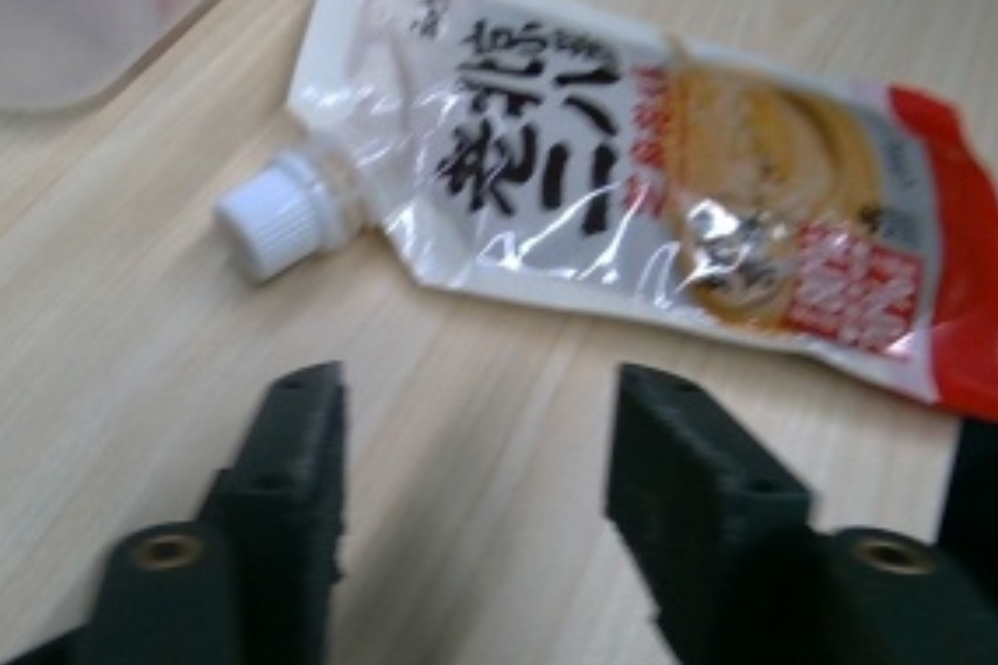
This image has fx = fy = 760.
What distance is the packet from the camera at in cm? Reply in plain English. 15.3 cm, roughly.
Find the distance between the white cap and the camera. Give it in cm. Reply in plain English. The camera is 14.2 cm from the white cap.
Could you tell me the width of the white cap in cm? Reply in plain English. Something like 2.0 cm.
